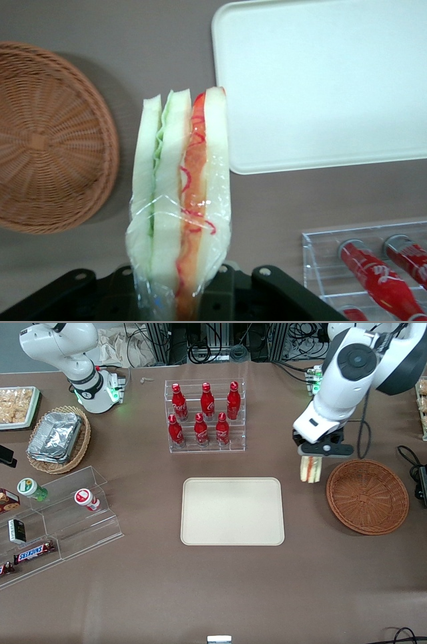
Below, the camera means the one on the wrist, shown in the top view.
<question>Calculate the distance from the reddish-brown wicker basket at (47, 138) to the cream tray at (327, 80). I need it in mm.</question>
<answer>about 469 millimetres</answer>
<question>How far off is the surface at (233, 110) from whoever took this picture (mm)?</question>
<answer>about 427 millimetres</answer>
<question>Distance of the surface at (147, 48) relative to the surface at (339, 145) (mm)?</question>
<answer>about 355 millimetres</answer>
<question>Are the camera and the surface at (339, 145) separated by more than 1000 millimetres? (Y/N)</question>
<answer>N</answer>
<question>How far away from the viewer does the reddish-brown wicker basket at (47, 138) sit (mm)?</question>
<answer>about 429 millimetres</answer>
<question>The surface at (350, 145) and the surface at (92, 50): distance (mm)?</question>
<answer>about 453 millimetres</answer>
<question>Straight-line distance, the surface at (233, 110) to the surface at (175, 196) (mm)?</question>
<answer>about 325 millimetres</answer>
